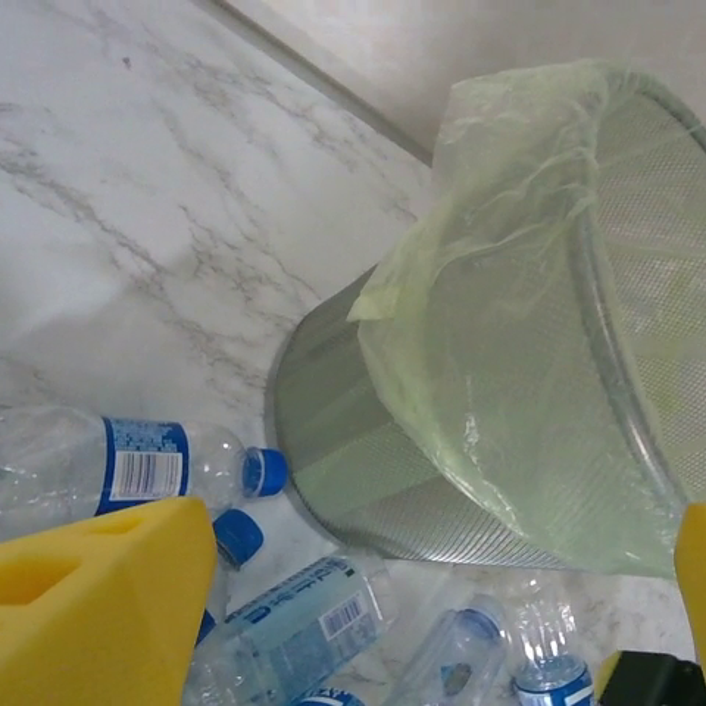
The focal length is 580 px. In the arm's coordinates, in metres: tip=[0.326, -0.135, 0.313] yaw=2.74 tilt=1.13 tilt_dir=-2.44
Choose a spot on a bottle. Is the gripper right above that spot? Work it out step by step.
Bottle: pixel (456, 665)
Going straight down, the gripper lands at: (40, 574)
Offset right in the image ≈ 0.301 m
Offset up in the image ≈ -0.054 m
Image right, in the arm's axes = (cos(yaw), sin(yaw)) = (cos(2.74), sin(2.74)) = (-0.920, 0.391)
Image up, in the arm's axes = (-sin(yaw), cos(yaw)) = (-0.391, -0.920)
Move = offset right × image right + offset up × image up = 0.301 × (-0.920, 0.391) + (-0.054) × (-0.391, -0.920) = (-0.256, 0.167) m
Target = tip + move = (0.326, -0.135) + (-0.256, 0.167) = (0.070, 0.032) m
Distance to move = √((-0.256)² + 0.167²) = 0.306 m
Lined up (within 0.02 m)? 0.306 ≥ 0.02, so no
